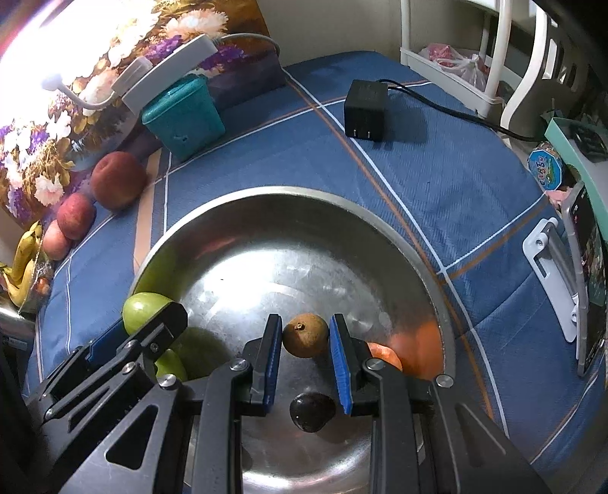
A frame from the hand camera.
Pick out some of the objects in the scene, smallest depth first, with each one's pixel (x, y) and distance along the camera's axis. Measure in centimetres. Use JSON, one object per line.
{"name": "black power adapter", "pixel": [364, 105], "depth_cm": 16.0}
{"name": "large metal bowl", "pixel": [239, 258], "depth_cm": 17.0}
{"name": "teal plastic container", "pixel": [184, 117], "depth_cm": 18.7}

